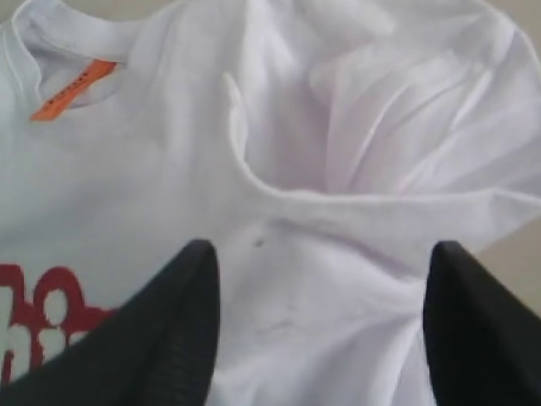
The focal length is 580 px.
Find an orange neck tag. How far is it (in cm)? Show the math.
Pixel: (71, 89)
Opposite edges: (35, 121), (109, 61)
Span in pixels = √((109 - 35)² + (121 - 61)²) = 95 px
True span ≈ 5.1 cm
Depth = focal length · true span / span in pixels = 580 · 5.1 / 95 = 31.1 cm
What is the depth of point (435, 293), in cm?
11.1
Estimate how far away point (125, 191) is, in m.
0.301
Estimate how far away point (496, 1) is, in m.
0.218
